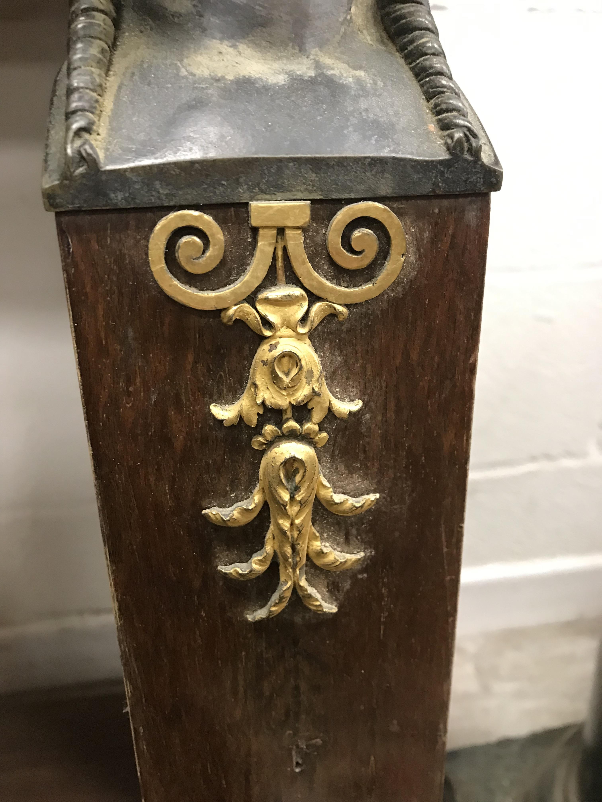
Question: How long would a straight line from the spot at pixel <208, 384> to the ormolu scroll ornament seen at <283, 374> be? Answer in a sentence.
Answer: The segment joining the spot at pixel <208, 384> and the ormolu scroll ornament seen at <283, 374> has a length of 0.024 metres.

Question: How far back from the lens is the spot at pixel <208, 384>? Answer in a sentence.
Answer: From where the picture was taken, the spot at pixel <208, 384> is about 0.275 metres away.

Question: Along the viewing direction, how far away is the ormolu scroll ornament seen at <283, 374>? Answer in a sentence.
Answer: The ormolu scroll ornament seen at <283, 374> has a depth from the camera of 0.271 metres.

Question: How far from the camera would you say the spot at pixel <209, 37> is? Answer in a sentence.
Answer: The spot at pixel <209, 37> appears at a camera distance of 0.275 metres.

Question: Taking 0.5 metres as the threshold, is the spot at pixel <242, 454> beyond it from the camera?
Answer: nope

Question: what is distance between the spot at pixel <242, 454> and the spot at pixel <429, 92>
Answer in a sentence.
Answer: The distance from the spot at pixel <242, 454> to the spot at pixel <429, 92> is 0.129 metres.

